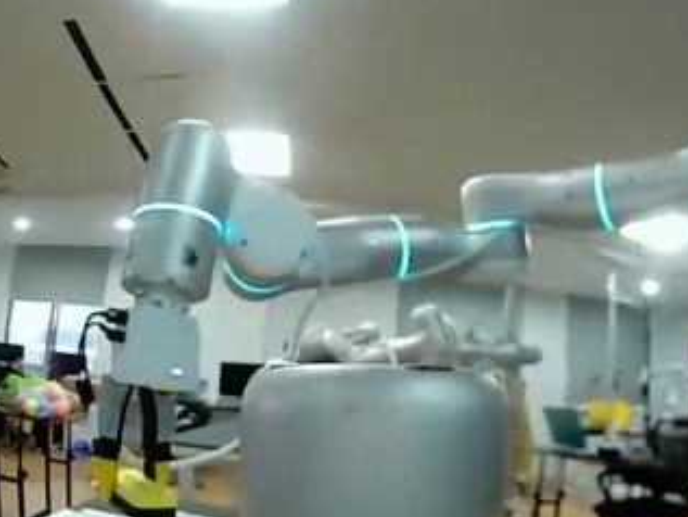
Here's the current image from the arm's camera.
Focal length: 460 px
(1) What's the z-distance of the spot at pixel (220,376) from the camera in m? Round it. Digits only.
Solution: 4.6
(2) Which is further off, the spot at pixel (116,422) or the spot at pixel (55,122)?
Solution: spot at pixel (55,122)
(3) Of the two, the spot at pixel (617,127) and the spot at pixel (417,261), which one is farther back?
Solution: spot at pixel (617,127)
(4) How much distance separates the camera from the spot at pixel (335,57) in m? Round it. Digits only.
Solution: 2.3
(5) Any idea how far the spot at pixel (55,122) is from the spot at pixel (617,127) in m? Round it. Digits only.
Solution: 3.8
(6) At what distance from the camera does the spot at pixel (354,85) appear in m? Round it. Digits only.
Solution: 2.6
